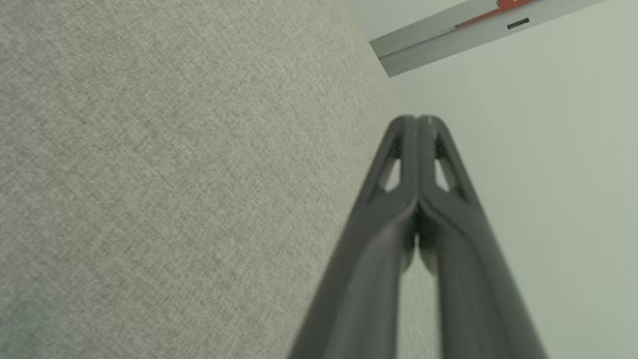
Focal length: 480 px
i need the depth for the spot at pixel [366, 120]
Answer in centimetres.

36.9 cm or so.

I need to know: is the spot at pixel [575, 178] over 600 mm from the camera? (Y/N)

Y

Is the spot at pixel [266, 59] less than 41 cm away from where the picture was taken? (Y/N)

Y

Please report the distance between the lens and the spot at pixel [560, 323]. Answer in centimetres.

Approximately 111.5 cm.

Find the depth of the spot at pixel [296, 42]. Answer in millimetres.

Close to 311 mm.

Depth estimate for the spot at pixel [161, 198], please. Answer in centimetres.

Roughly 20.5 cm from the viewpoint.

